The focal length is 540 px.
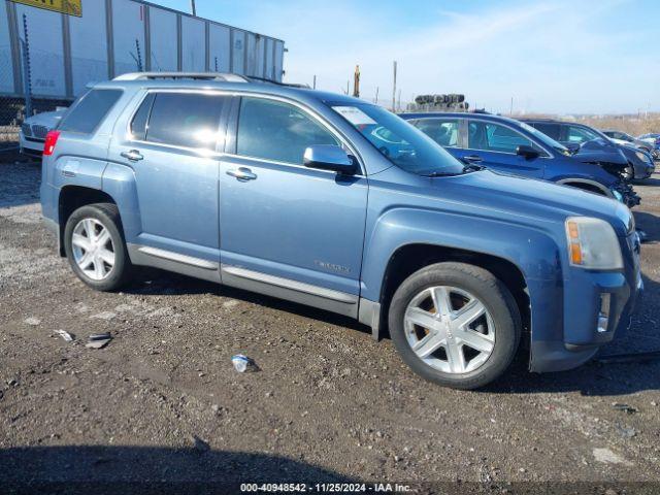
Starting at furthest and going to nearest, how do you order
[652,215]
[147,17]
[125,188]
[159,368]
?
[147,17] > [652,215] > [125,188] > [159,368]

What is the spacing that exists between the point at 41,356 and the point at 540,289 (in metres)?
3.15

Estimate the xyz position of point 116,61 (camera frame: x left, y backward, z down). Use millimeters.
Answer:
(6614, -16594, -5753)

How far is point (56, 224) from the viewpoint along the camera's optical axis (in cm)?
486

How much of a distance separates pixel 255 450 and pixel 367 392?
868 mm

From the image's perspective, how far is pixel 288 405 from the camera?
3109 millimetres

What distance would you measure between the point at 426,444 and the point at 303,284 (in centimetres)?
142

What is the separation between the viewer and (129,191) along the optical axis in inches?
172

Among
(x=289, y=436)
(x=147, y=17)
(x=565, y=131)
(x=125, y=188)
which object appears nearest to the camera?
(x=289, y=436)

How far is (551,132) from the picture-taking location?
506 inches

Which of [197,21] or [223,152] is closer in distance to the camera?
[223,152]

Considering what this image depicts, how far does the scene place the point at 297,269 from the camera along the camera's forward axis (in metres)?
3.79

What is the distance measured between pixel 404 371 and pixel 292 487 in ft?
4.46

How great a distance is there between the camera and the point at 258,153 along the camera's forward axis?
12.9 feet

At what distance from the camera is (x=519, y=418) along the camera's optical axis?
313cm

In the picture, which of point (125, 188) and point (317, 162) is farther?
point (125, 188)

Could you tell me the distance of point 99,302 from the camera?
450 cm

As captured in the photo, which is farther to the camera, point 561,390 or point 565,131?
point 565,131

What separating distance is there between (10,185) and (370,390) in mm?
8745

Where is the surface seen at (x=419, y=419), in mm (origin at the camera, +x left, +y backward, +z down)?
(-508, -3057, 978)

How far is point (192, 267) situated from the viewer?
426cm

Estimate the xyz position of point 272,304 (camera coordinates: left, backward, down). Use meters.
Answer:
(0.49, -4.64, 0.49)

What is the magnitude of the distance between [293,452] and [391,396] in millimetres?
815
